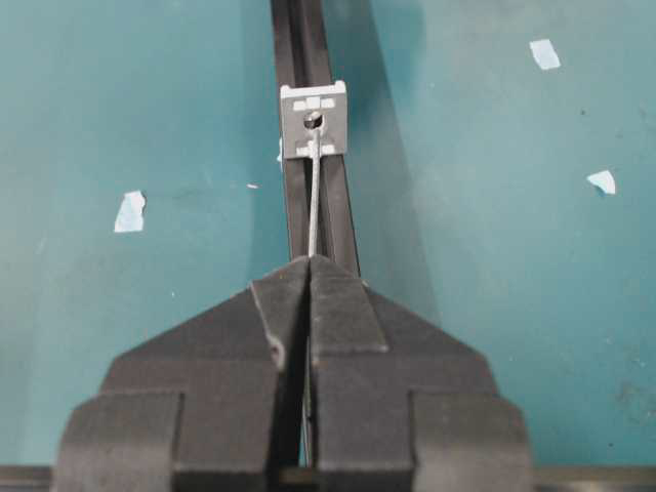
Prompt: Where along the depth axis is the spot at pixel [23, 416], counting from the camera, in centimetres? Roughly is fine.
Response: 21cm

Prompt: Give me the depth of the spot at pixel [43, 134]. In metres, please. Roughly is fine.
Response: 0.27m

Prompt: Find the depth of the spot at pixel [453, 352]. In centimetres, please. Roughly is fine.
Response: 9cm

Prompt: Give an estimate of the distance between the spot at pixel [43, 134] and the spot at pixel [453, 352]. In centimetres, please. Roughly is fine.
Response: 23cm

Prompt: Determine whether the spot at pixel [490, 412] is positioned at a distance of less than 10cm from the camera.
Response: yep

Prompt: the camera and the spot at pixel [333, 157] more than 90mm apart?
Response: yep

